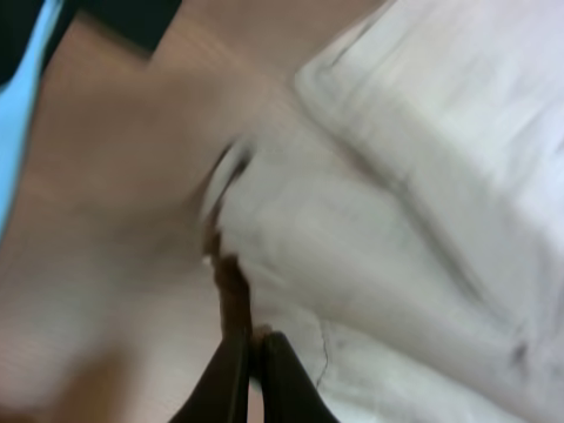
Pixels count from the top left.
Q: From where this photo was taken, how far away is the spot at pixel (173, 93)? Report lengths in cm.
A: 29 cm
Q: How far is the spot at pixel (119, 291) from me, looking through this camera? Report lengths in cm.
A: 30 cm
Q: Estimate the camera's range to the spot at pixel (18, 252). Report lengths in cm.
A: 28 cm
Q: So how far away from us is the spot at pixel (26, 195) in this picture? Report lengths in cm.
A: 28 cm
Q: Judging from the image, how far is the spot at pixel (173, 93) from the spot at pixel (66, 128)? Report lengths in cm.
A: 8 cm
